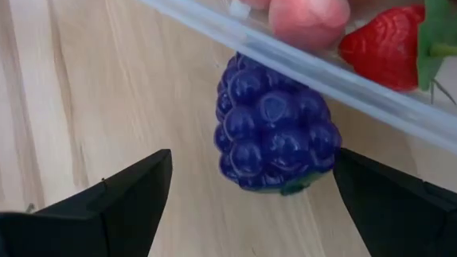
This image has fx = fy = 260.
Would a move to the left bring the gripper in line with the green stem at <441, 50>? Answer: No
